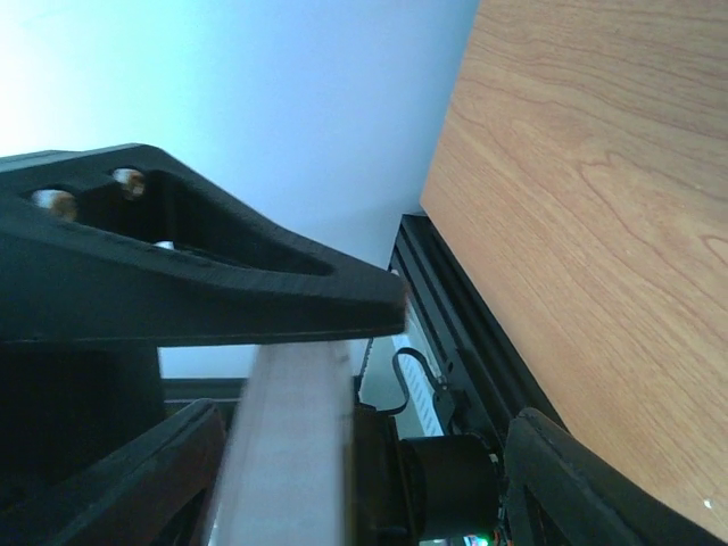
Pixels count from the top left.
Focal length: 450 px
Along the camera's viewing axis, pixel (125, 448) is 0.066 m out.
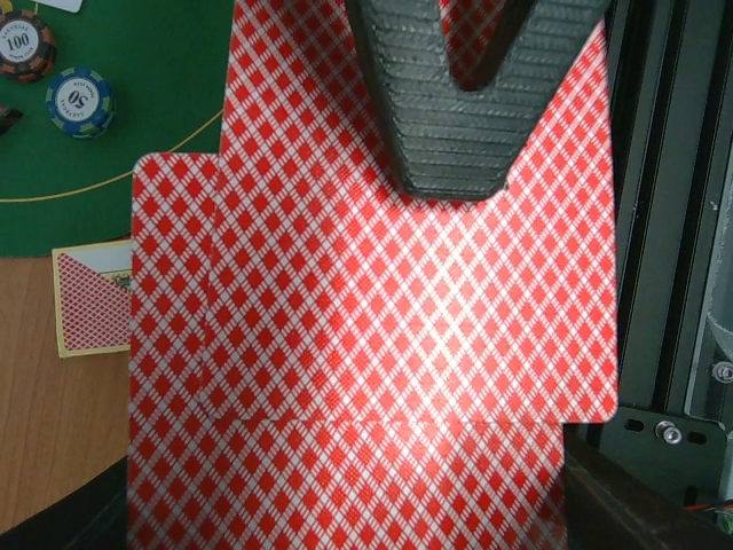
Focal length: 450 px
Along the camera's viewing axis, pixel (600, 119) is 0.074 m out.
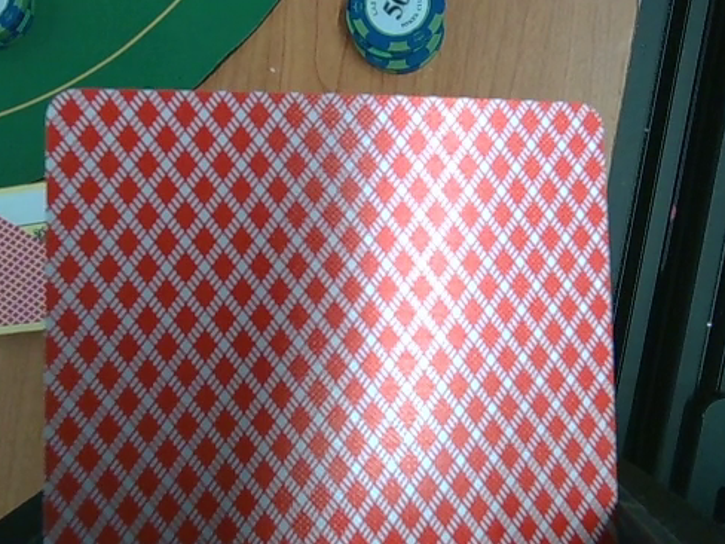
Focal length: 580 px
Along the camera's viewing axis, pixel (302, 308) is 0.063 m out.
